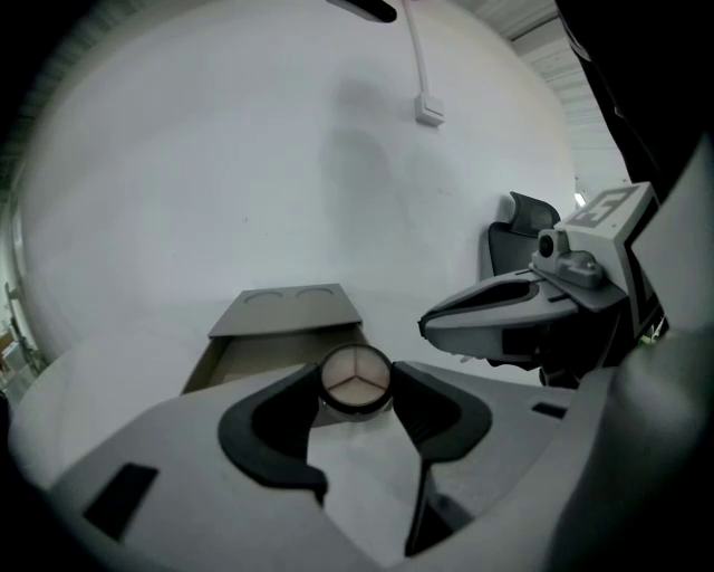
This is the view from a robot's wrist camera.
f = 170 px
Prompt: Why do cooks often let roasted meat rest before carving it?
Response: Resting helps the meat hold on to its juices when it is cut.

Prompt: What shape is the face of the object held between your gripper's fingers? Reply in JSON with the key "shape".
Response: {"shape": "round"}

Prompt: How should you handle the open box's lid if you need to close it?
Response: Fold it down gently, without crushing it.

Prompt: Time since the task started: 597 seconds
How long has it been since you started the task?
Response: It has been 597 seconds since the task started.

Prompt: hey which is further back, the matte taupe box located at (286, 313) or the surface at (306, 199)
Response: the surface at (306, 199)

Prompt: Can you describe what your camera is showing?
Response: Two black-tipped fingers grip a small item with a dark rim above a white surface, with an open greyish box behind it, another gripper to the right, and a dark office-style chair near a white wall.

